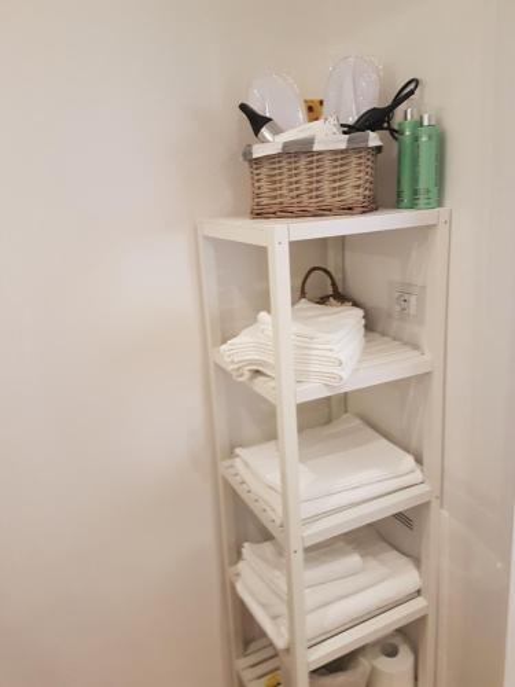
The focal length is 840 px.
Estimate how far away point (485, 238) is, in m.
1.638
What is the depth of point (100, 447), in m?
1.904
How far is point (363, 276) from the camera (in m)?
1.991
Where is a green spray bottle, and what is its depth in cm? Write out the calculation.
Pixel: (407, 158)
Endpoints: (404, 208), (409, 107)
Apparent size = sqrt((409 - 404)^2 + (208 - 107)^2) = 101 px
True size: about 20.3 cm
Distance from the camera = focal length * true size / apparent size = 840 * 20.3 / 101 = 168.8 cm
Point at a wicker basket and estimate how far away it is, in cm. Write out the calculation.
Pixel: (313, 183)
Endpoints: (253, 188), (374, 177)
Apparent size = sqrt((374 - 253)^2 + (188 - 177)^2) = 121 px
True size: about 24.1 cm
Distance from the camera = focal length * true size / apparent size = 840 * 24.1 / 121 = 167.3 cm
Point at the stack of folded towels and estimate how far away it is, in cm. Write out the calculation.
Pixel: (330, 467)
Endpoints: (239, 474), (415, 462)
Apparent size = sqrt((415 - 239)^2 + (474 - 462)^2) = 176 px
True size: about 39.3 cm
Distance from the camera = focal length * true size / apparent size = 840 * 39.3 / 176 = 187.6 cm
